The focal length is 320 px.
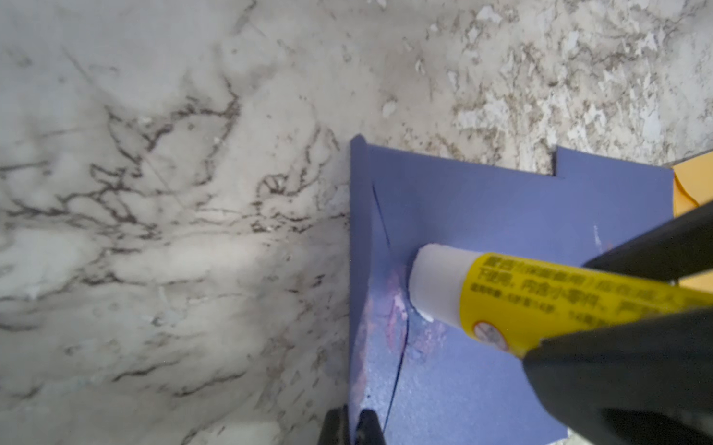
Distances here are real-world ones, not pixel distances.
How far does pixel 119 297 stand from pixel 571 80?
0.656 ft

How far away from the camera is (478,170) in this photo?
0.419 feet

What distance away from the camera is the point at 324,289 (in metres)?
0.098

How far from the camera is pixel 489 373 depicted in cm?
12.5

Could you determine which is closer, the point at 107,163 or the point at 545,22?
the point at 107,163

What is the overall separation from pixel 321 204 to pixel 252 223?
0.071 ft

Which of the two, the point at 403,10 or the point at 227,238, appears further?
the point at 403,10

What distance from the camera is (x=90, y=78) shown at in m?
0.074

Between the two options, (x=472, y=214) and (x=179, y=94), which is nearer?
(x=179, y=94)

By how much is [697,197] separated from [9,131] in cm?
33.8

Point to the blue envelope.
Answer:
[502,246]

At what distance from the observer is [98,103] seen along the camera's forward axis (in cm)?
7.4

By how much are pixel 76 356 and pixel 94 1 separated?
0.077 meters

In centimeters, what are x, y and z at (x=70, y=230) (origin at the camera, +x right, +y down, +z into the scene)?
(-6.5, 0.2, 7.0)

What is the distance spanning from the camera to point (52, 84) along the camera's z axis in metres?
0.070

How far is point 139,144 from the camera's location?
7.8 centimetres

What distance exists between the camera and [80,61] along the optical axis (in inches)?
2.88

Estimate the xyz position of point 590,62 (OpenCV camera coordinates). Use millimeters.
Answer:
(118, -75, 172)
